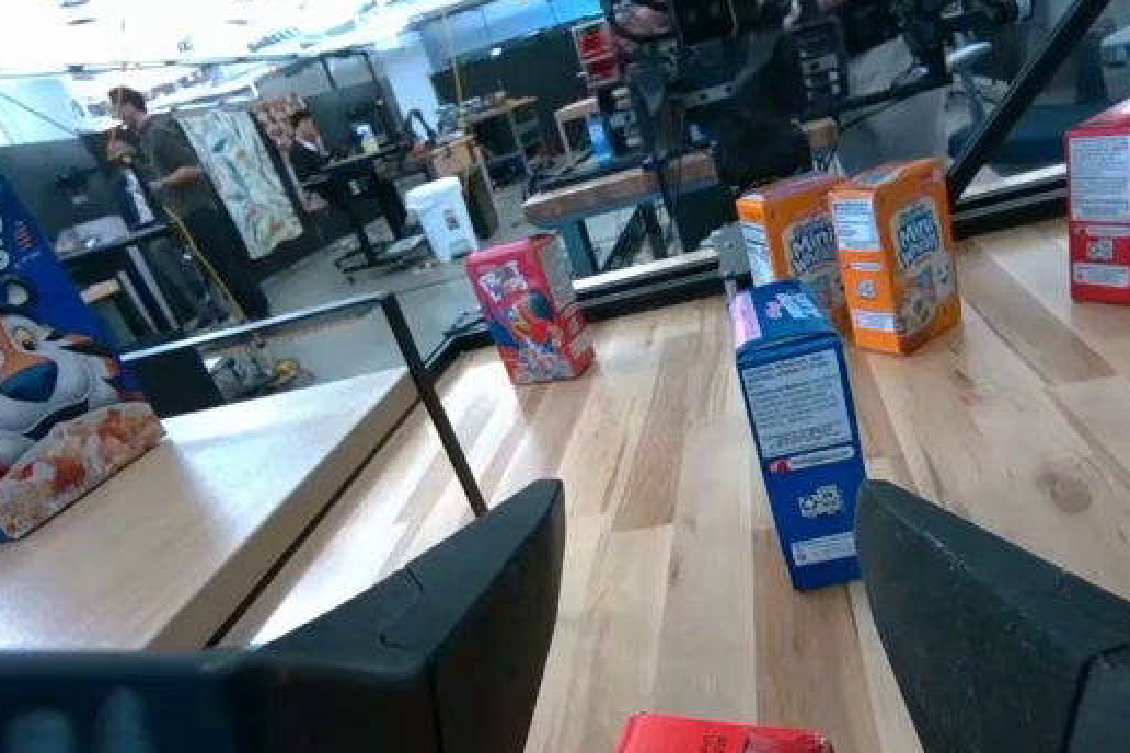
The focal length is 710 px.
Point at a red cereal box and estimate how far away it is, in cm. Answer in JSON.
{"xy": [673, 747], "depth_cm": 12.5}
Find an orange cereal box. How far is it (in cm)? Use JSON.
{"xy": [892, 217], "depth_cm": 47.1}
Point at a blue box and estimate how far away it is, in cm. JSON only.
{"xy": [793, 377], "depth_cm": 27.9}
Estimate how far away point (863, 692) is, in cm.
27.1
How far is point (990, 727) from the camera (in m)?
0.071
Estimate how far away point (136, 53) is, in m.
3.719
